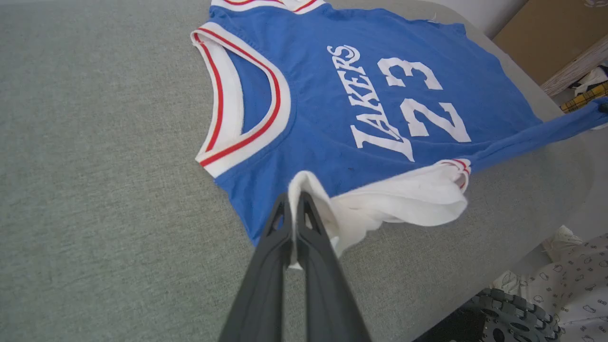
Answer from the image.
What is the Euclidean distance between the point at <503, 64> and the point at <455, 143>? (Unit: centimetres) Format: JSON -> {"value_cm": 28.9}
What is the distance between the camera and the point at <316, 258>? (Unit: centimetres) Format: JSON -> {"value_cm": 7.0}
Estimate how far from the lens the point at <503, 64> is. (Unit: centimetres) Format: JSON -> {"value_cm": 41.4}
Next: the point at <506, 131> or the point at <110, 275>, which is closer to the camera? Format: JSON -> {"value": "point at <110, 275>"}
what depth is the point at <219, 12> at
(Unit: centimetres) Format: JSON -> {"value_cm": 29.2}
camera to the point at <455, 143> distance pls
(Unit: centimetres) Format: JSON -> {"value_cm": 26.8}
